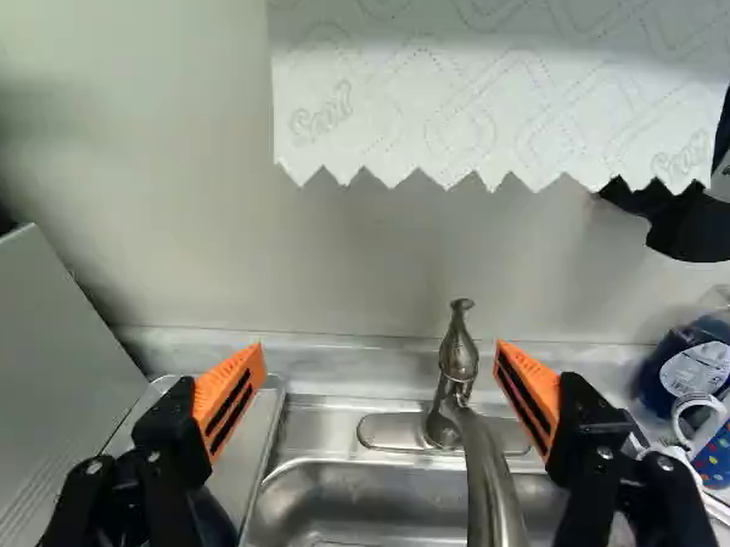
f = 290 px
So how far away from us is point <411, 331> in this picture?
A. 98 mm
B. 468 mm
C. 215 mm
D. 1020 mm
B
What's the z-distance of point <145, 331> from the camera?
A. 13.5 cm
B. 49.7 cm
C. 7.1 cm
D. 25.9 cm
B
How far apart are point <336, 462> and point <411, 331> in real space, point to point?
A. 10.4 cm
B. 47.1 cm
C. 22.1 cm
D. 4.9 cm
C
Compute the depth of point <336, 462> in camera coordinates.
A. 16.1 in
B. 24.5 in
A
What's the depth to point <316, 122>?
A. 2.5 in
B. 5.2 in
B
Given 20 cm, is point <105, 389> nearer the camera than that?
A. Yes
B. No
B
